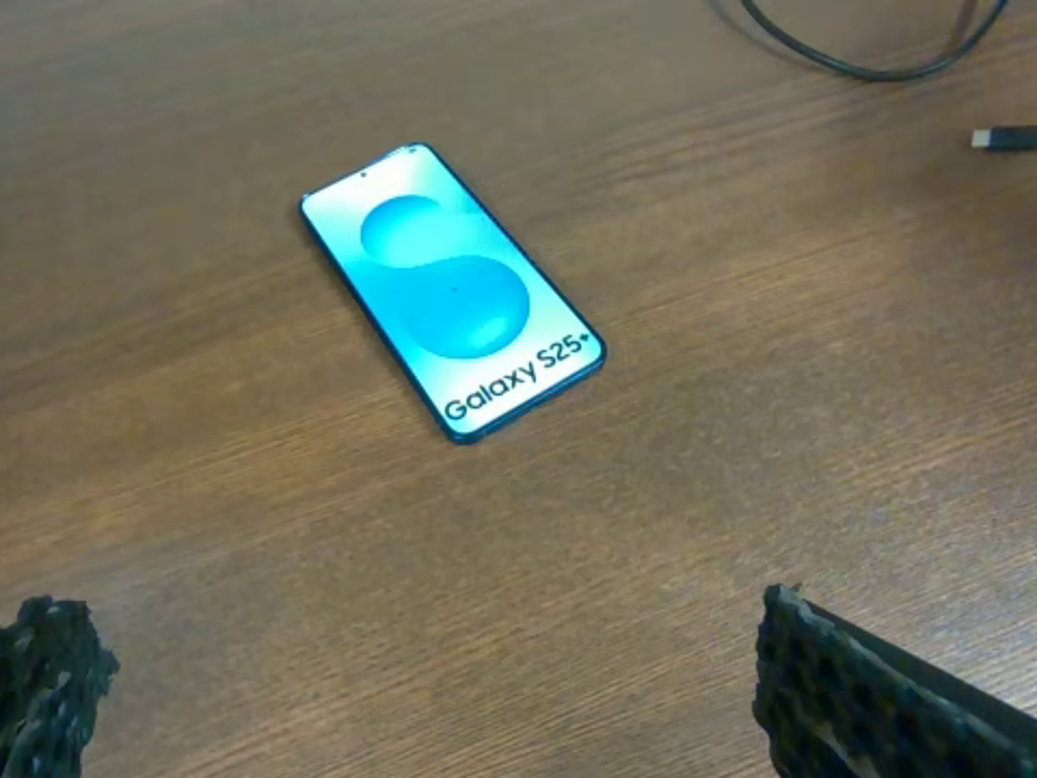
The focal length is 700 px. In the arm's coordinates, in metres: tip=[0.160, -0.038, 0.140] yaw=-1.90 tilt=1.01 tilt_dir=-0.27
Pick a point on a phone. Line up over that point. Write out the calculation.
Phone: pixel (491, 342)
Going straight down, the gripper lands at: (471, 744)
Gap right in the picture ≈ 0.011 m
Gap up in the picture ≈ 0.150 m
Picture right, in the arm's axes = (cos(yaw), sin(yaw)) = (cos(-1.90), sin(-1.90)) = (-0.323, -0.946)
Picture up, in the arm's axes = (-sin(yaw), cos(yaw)) = (0.946, -0.323)
Move = gap right × picture right + gap up × picture up = 0.011 × (-0.323, -0.946) + 0.150 × (0.946, -0.323) = (0.138, -0.059) m
Target = tip + move = (0.160, -0.038) + (0.138, -0.059) = (0.298, -0.097) m
Distance to move = √(0.138² + (-0.059)²) = 0.150 m
Lined up before moving (within 0.02 m)? 0.150 ≥ 0.02, so no
